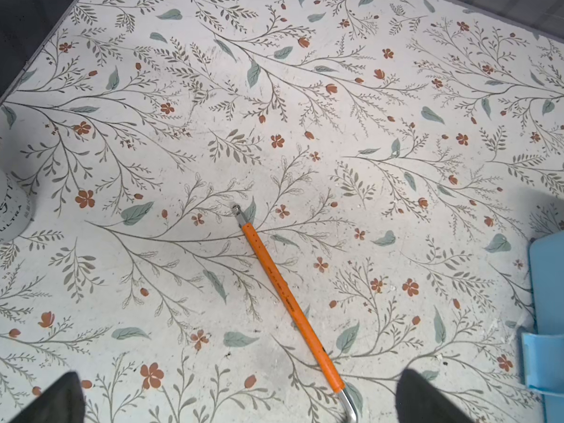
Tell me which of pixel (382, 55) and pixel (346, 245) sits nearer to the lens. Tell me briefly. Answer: That's pixel (346, 245).
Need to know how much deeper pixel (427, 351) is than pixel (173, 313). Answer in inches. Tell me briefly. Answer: 2 inches.
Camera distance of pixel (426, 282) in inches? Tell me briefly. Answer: That's 14 inches.
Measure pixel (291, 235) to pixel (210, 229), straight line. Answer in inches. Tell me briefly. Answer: roughly 3 inches
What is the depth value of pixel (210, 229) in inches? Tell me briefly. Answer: 12 inches, roughly.
